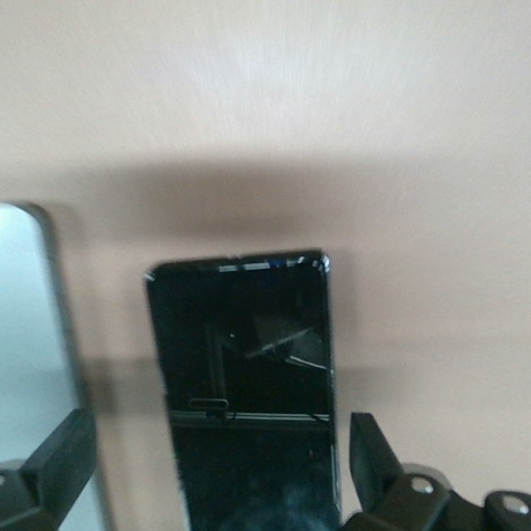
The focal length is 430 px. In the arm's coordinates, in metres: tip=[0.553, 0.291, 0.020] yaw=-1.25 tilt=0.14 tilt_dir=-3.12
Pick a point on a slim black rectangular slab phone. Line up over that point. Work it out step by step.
Slim black rectangular slab phone: pixel (243, 375)
Going straight down, the gripper lands at: (229, 412)
Error right in the image: about 0.007 m
Error up in the image: about 0.017 m
Image right, in the arm's axes = (cos(yaw), sin(yaw)) = (cos(-1.25), sin(-1.25)) = (0.315, -0.949)
Image up, in the arm's axes = (-sin(yaw), cos(yaw)) = (0.949, 0.315)
Move = error right * image right + error up * image up = 0.007 * (0.315, -0.949) + 0.017 * (0.949, 0.315) = (0.018, -0.001) m
Goal = tip + move = (0.553, 0.291) + (0.018, -0.001) = (0.571, 0.290) m
Length of the move = sqrt(0.018^2 + (-0.001)^2) = 0.018 m
Already lined up (within 0.02 m)? 0.018 < 0.02, so yes
